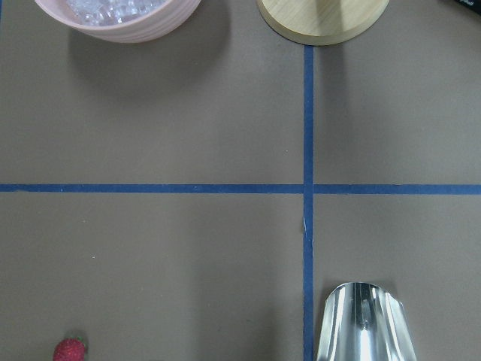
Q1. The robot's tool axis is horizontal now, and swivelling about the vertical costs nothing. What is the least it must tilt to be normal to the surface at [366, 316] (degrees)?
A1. 76°

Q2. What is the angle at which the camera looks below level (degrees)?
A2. 79°

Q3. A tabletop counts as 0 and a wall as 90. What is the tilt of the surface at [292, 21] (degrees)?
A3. 0°

